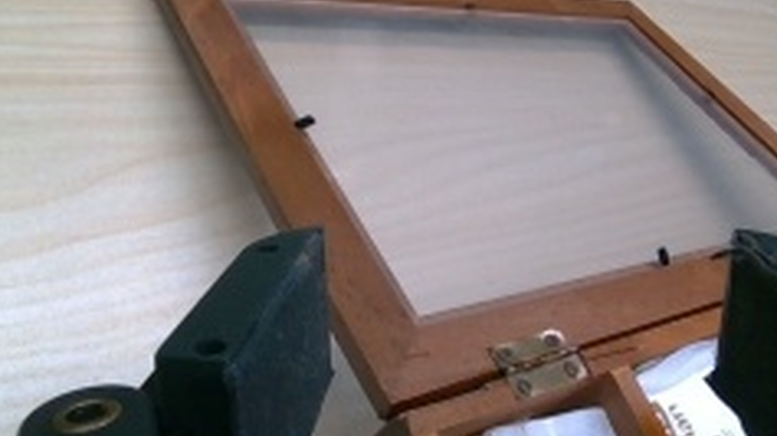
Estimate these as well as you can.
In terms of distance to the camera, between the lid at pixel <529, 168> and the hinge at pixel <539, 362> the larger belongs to the lid.
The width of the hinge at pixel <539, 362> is 1.4 centimeters.
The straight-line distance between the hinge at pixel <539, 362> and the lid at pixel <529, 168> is 13.9 centimeters.
